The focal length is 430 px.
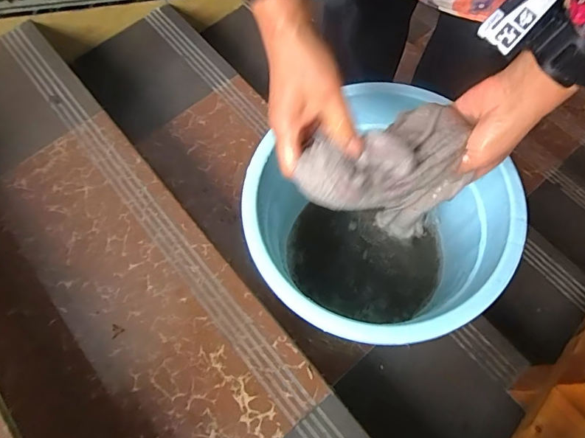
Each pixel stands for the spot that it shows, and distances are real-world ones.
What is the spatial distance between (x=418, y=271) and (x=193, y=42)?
0.687 meters

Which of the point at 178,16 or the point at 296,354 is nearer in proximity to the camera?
the point at 296,354

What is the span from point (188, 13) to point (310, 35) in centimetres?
83.5

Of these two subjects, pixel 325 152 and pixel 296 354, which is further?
pixel 296 354

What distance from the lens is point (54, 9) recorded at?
0.822m

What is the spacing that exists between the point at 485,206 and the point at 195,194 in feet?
1.693

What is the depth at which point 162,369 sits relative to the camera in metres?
0.585

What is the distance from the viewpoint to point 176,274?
2.087 feet

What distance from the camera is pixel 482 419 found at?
65.4 centimetres

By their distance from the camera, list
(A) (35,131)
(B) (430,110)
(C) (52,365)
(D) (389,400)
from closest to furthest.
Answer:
1. (B) (430,110)
2. (C) (52,365)
3. (D) (389,400)
4. (A) (35,131)

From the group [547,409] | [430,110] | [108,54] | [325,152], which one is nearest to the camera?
[325,152]

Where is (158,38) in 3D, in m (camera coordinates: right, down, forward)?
(-0.315, -0.426, 1.022)

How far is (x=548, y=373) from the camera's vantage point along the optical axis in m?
0.605

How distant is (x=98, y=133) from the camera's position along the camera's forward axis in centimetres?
73.0

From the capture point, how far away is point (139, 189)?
0.686m

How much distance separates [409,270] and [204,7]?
32.08 inches

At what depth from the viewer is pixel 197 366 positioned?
0.585 meters

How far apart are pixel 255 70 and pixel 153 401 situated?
84.2cm

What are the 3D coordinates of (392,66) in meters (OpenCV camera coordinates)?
(0.169, -0.258, 0.720)

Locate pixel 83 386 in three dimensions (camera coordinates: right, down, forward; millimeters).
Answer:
(-274, 220, 578)

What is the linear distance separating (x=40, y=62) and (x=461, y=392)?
0.915 m

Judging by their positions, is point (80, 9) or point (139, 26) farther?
point (139, 26)

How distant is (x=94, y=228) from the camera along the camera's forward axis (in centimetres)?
66.3
